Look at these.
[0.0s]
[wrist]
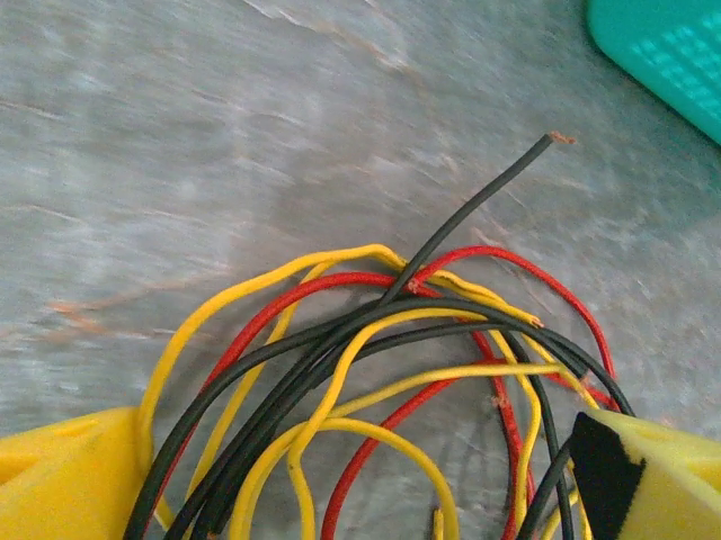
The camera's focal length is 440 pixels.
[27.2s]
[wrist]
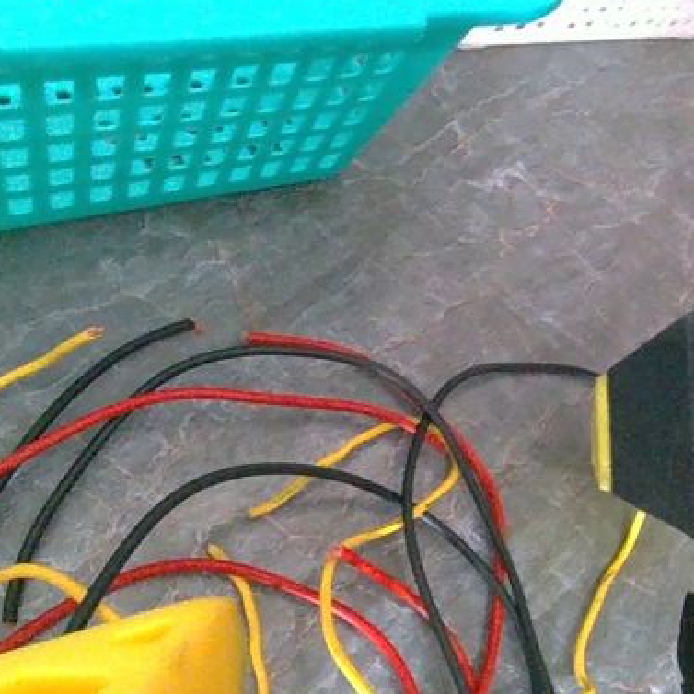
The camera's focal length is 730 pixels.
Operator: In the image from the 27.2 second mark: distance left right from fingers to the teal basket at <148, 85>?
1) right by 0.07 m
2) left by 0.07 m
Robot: 2) left by 0.07 m
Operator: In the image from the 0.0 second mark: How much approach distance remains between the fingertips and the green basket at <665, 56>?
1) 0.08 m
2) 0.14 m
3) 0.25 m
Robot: 2) 0.14 m
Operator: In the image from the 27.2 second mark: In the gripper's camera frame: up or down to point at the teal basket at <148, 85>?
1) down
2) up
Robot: 2) up
